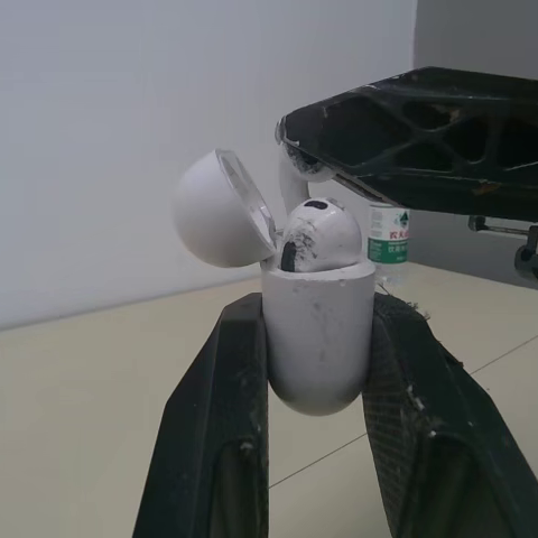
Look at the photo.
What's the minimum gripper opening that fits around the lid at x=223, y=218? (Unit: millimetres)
16 millimeters
